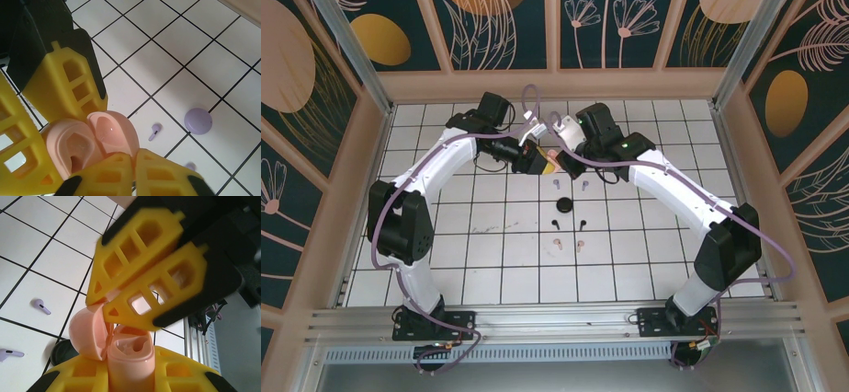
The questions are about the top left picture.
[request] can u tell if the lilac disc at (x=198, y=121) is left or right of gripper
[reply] right
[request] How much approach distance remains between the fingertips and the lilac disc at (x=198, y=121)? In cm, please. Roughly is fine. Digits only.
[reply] 17
